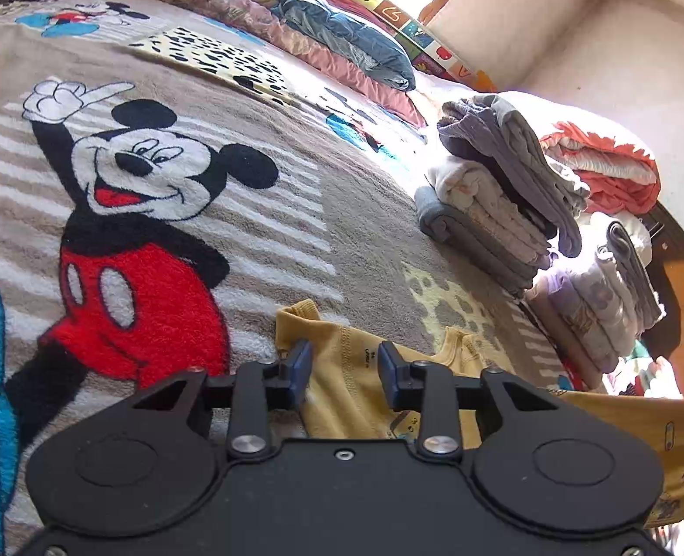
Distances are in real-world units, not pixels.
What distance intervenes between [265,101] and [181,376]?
1.222 feet

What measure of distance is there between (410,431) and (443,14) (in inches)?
67.68

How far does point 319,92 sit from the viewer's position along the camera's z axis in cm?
58.6

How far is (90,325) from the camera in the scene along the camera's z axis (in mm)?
97

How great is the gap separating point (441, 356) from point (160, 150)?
24.7 cm

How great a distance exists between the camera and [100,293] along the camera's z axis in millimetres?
107

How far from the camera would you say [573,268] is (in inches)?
17.03

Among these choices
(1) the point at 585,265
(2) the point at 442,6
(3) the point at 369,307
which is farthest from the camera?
(2) the point at 442,6

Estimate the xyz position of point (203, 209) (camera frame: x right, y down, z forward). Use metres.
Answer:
(-0.081, -0.040, 0.176)

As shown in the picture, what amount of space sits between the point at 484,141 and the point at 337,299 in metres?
0.255

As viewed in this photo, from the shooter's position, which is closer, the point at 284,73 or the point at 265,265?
the point at 265,265

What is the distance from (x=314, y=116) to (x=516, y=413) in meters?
0.472

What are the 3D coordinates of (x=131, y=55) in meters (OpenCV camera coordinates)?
(-0.256, -0.268, 0.261)

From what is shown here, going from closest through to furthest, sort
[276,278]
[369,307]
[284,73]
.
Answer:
1. [276,278]
2. [369,307]
3. [284,73]

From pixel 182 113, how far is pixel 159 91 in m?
0.049

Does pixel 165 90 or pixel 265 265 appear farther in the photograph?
pixel 165 90

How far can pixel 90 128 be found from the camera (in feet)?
0.517

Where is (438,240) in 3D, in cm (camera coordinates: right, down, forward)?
(11.5, -4.4, 37.5)

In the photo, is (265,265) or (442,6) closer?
(265,265)

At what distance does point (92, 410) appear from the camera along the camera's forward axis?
8.0cm

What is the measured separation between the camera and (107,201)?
13.7cm

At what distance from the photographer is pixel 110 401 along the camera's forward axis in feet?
0.283

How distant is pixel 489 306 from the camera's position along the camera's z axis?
361 millimetres
